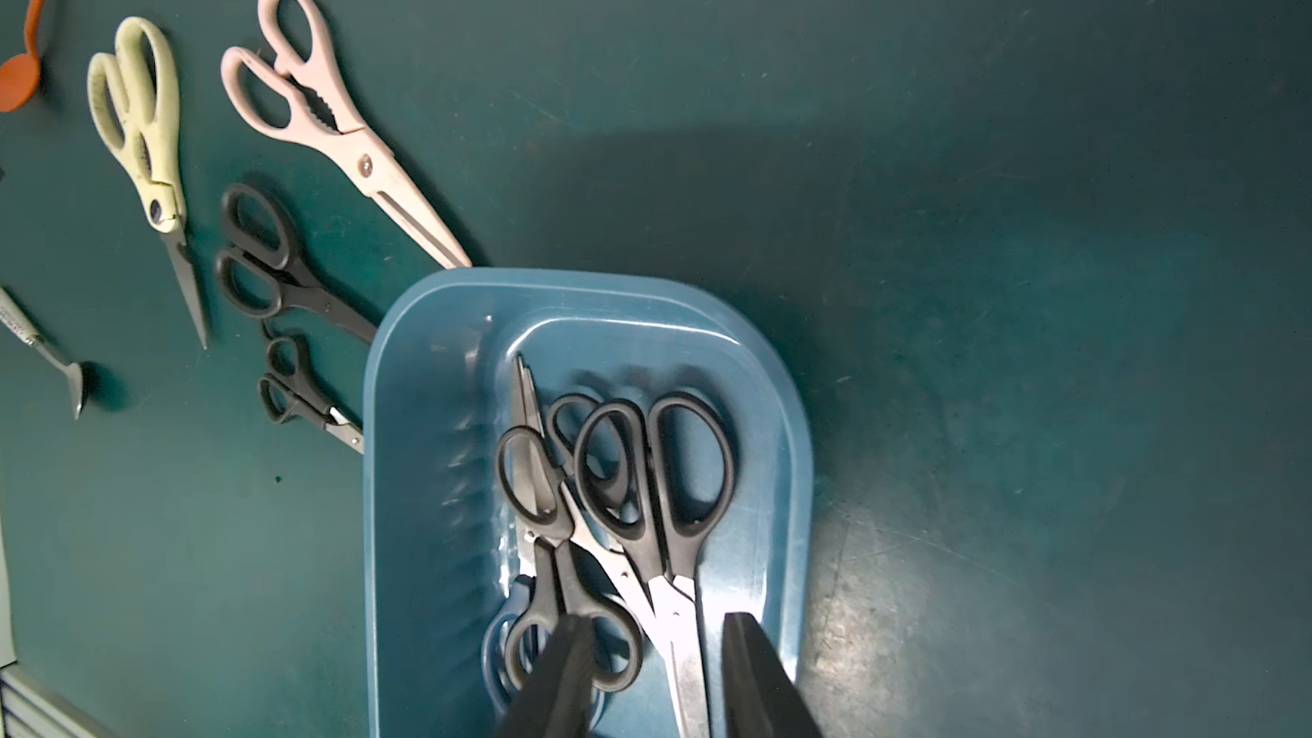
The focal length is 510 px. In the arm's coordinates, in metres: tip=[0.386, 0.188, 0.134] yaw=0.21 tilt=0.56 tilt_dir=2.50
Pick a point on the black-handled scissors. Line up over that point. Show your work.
Black-handled scissors: pixel (276, 265)
Spot straight below the gripper: (637, 653)
Error right in the picture ≈ -0.276 m
Error up in the picture ≈ 0.093 m
Picture right, in the arm's axes = (cos(yaw), sin(yaw)) = (cos(0.21), sin(0.21)) = (0.978, 0.208)
Picture up, in the arm's axes = (-sin(yaw), cos(yaw)) = (-0.208, 0.978)
Move = error right * picture right + error up * picture up = -0.276 * (0.978, 0.208) + 0.093 * (-0.208, 0.978) = (-0.289, 0.034) m
Target = tip + move = (0.386, 0.188) + (-0.289, 0.034) = (0.097, 0.222) m
Length of the move = sqrt((-0.289)^2 + 0.034^2) = 0.291 m
Lined up to begin with (within 0.02 m)? 0.291 >= 0.02, so no
